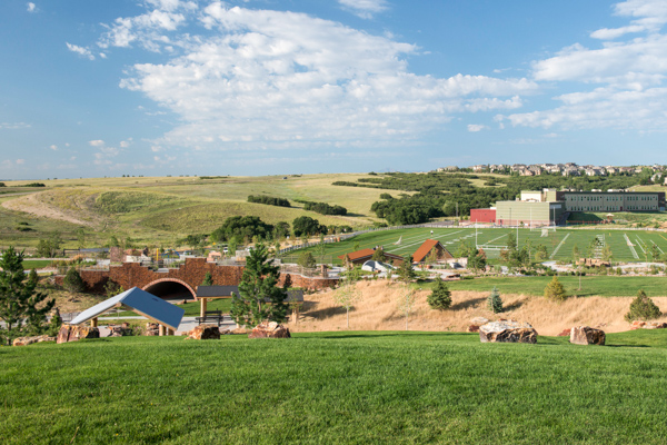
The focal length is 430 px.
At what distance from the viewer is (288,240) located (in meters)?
67.2

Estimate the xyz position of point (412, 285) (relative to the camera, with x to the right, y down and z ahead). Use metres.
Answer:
(6.42, 5.07, 35.06)

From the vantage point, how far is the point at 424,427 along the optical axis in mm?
5730

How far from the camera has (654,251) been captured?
46.0 meters

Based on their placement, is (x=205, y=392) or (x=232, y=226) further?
(x=232, y=226)

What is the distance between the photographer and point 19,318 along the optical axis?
71.6ft

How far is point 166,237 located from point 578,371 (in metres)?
69.9

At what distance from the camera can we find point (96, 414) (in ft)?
19.7

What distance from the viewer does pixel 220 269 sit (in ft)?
133

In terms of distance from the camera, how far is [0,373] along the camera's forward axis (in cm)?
765

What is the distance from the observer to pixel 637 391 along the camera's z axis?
22.7 ft

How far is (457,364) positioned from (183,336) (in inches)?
445

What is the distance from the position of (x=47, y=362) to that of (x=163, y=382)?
3049mm

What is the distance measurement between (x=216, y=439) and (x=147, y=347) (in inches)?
219

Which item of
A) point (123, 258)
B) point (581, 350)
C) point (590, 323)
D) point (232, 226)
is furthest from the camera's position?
point (232, 226)

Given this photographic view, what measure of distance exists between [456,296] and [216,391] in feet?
84.5

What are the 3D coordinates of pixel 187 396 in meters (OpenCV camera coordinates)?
(-2.24, 2.67, 6.66)

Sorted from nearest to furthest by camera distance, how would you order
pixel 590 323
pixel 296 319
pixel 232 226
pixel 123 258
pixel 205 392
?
pixel 205 392 → pixel 590 323 → pixel 296 319 → pixel 123 258 → pixel 232 226

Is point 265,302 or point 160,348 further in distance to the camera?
point 265,302

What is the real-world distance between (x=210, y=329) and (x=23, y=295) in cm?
1442

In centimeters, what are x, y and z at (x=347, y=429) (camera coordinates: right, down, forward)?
(18, 270, 566)

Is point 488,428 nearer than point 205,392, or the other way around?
point 488,428

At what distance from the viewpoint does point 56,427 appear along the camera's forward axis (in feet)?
18.4
